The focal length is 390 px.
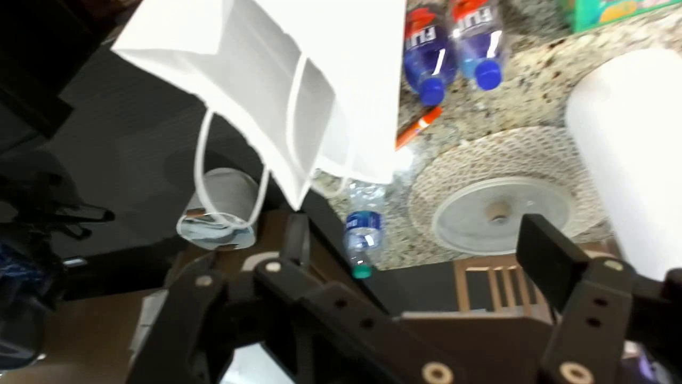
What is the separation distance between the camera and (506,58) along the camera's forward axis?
1.621 feet

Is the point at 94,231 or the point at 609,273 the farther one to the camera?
the point at 94,231

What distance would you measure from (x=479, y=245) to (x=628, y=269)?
0.730 m

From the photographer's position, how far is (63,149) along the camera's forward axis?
2120mm

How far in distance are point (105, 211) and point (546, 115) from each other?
2690 millimetres

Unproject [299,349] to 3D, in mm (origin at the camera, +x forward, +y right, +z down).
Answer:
(98, -11, 39)

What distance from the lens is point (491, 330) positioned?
9.2cm

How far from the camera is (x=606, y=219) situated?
2.454 ft

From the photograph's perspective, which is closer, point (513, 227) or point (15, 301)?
point (513, 227)

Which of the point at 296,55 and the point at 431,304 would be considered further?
the point at 431,304

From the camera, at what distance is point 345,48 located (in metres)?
0.337

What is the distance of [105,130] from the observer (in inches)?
77.97

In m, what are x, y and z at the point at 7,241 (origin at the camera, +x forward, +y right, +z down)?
(2.114, -1.815, 0.263)

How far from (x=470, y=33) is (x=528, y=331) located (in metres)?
0.478

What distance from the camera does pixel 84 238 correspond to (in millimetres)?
2750

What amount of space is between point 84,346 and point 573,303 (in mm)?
3433

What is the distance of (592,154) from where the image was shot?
49.1cm
